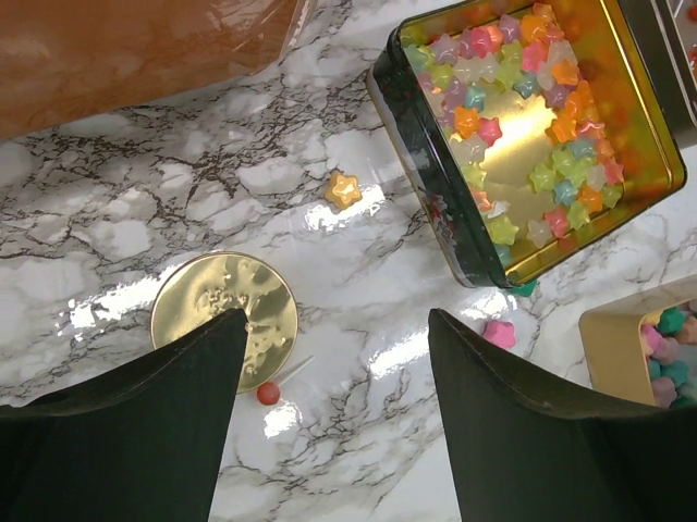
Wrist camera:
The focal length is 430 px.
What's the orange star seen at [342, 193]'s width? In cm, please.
2.1

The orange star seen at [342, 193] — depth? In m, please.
0.265

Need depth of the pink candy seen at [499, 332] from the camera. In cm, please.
29.3

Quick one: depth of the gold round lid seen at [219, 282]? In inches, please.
9.7

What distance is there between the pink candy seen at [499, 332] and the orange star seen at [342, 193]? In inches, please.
5.6

